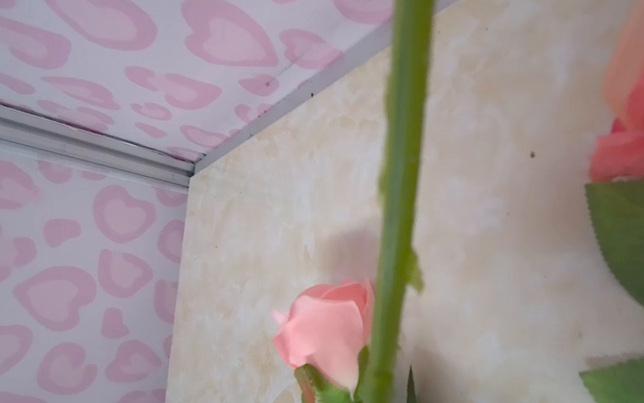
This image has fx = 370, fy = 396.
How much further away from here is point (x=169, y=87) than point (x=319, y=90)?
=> 0.076 meters.
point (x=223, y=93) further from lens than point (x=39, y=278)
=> Nope.
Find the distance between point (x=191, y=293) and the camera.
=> 0.434 meters.
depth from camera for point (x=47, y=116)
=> 0.484 meters.
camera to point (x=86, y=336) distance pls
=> 0.490 meters.
